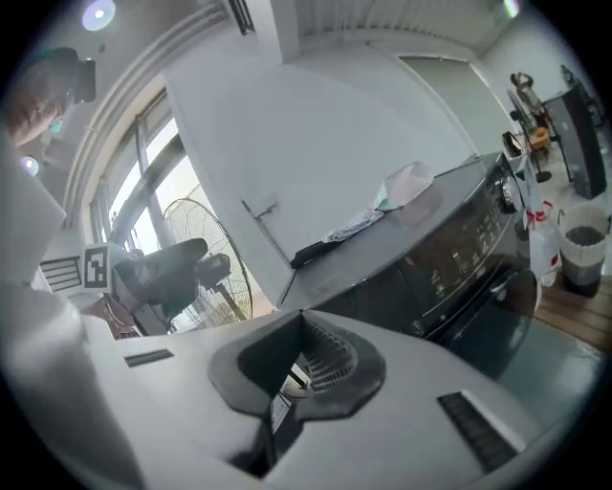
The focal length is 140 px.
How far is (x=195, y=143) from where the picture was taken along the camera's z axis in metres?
0.897

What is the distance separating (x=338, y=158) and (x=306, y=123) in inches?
13.80

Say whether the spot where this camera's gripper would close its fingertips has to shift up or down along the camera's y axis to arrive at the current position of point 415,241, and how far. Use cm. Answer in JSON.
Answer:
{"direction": "up", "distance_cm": 5.3}

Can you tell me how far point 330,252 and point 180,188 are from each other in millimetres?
1813

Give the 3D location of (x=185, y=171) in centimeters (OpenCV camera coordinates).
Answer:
(-134.8, -78.4, 125.7)

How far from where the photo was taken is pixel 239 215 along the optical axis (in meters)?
0.915

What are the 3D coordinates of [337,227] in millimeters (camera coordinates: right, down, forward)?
(201, -90, 892)

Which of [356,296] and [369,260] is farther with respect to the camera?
[369,260]

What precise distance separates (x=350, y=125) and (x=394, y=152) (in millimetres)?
367

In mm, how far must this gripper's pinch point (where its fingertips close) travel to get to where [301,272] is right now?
297

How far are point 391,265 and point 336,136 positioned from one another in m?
1.023

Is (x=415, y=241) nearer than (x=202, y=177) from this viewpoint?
Yes

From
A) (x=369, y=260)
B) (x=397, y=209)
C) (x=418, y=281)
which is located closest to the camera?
(x=418, y=281)

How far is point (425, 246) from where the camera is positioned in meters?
0.149

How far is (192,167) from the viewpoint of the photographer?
2.994 ft

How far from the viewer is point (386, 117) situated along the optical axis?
0.823m

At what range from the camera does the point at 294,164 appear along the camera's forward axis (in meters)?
0.878

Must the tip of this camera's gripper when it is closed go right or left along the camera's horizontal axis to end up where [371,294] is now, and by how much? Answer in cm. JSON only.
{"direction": "right", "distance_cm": 9.0}

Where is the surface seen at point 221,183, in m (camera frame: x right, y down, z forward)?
(-0.596, -0.416, 0.909)

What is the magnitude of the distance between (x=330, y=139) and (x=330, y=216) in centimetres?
53.8

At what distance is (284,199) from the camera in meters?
0.897

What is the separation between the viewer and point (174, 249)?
0.153 m

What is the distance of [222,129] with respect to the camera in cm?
87.9

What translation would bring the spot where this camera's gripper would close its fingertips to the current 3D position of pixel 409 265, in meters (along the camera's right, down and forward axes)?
(0.136, -0.024, 0.048)

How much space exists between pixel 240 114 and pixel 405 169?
4.076 feet

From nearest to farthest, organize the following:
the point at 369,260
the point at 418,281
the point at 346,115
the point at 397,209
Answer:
the point at 418,281
the point at 369,260
the point at 397,209
the point at 346,115

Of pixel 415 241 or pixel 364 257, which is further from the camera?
pixel 364 257
